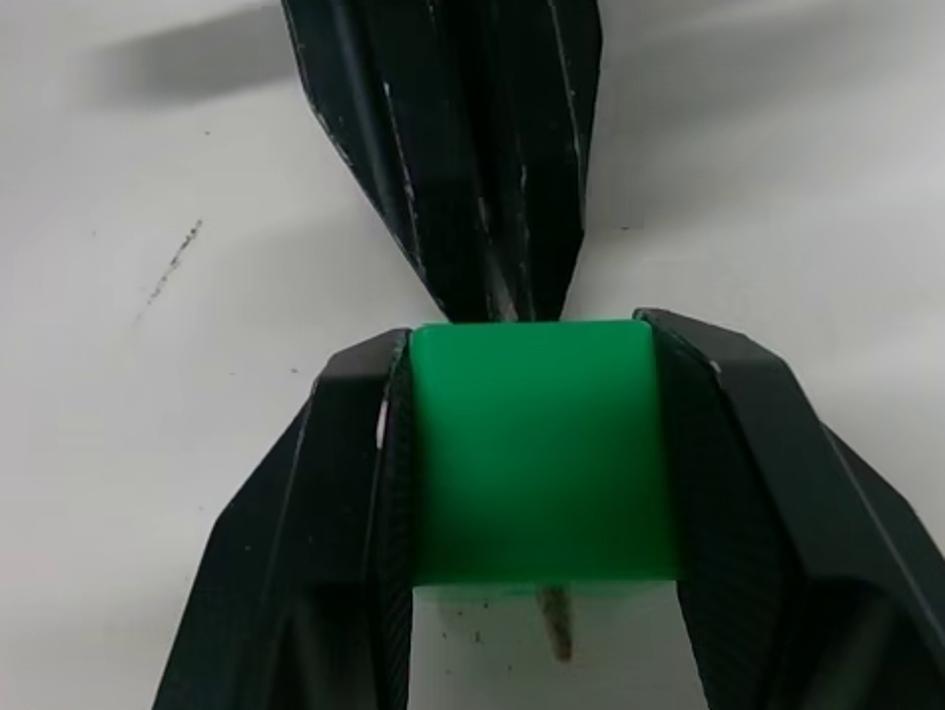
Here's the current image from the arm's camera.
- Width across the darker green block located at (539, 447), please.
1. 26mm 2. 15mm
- 1
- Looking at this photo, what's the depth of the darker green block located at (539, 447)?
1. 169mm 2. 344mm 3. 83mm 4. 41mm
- 3
